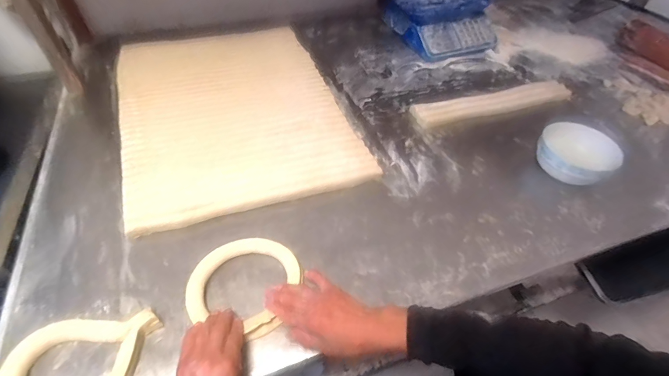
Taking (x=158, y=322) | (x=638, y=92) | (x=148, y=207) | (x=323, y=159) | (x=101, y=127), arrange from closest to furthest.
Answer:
(x=158, y=322)
(x=148, y=207)
(x=323, y=159)
(x=101, y=127)
(x=638, y=92)

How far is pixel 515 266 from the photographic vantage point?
1.924ft

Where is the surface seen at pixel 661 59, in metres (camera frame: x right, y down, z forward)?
(1.033, -0.406, 1.078)

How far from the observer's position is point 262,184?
659mm

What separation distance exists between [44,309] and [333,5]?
1196 millimetres

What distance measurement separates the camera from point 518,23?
1247 mm

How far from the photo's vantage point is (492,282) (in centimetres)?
55.8

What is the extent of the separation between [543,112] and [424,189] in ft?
1.510

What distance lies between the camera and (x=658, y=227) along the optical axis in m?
0.666

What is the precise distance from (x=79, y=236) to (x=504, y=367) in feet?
2.203

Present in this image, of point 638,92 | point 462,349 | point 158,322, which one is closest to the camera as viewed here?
point 462,349

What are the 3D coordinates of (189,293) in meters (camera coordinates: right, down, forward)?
(-0.217, 0.158, 0.509)

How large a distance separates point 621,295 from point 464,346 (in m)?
0.939

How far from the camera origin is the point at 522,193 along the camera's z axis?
2.317ft

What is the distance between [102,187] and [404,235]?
0.582 m

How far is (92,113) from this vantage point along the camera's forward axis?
83.8 centimetres

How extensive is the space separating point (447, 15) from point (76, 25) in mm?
1112

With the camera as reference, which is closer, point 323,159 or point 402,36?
point 323,159

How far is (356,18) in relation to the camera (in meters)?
1.256

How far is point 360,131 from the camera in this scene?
31.67 inches

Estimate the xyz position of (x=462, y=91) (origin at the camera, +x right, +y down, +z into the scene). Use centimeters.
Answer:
(35.4, -26.8, 94.5)

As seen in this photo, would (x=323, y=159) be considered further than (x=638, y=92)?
No

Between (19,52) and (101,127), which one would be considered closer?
(101,127)
